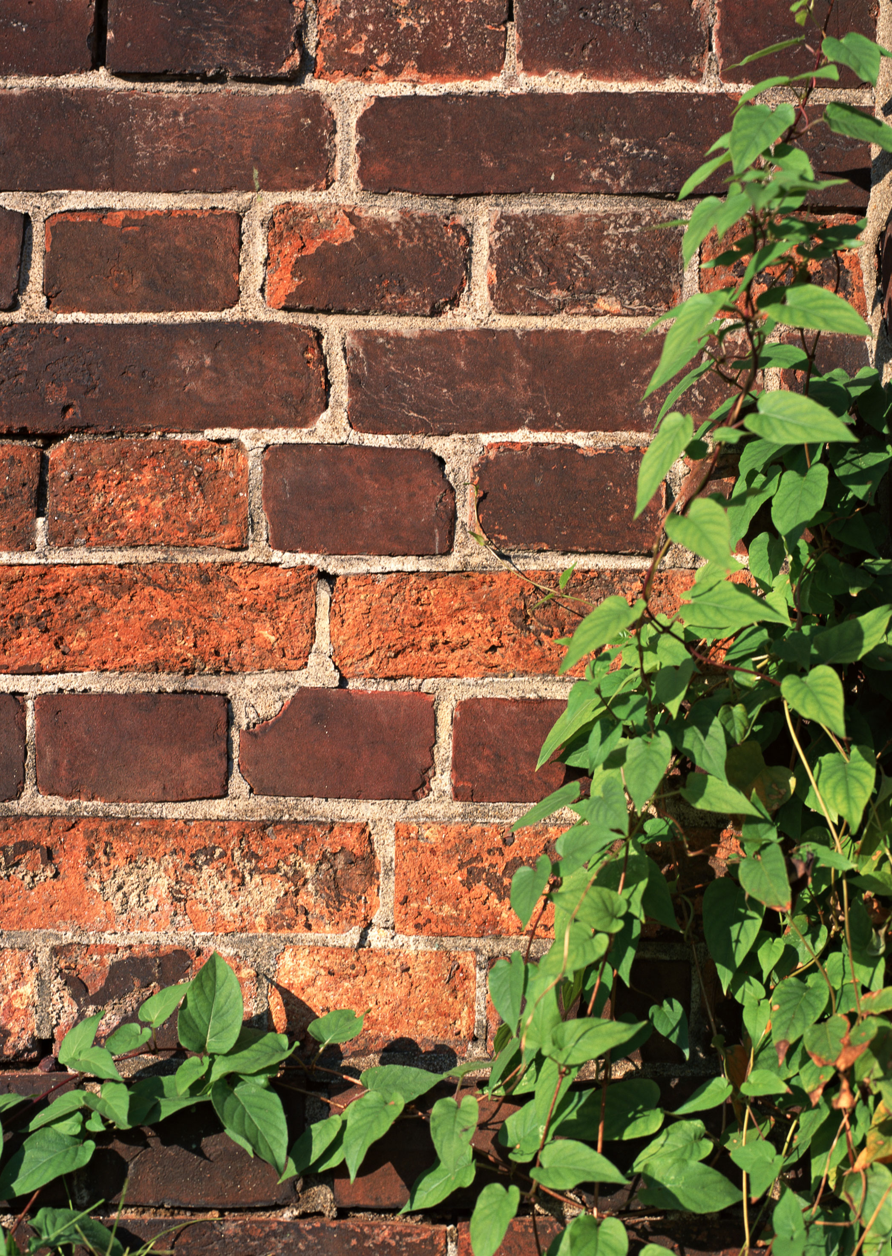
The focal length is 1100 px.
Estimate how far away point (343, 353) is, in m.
0.690
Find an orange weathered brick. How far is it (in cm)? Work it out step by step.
Location: (470, 620)
Opposite edges: (332, 636), (681, 595)
Apparent span = sqrt((681 - 332)^2 + (636 - 595)^2) = 351 px
Real span ≈ 21.9 cm
Distance = focal length * real span / apparent span = 1100 * 21.9 / 351 = 68.6 cm
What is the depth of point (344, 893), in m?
0.682
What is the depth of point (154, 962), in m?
0.683
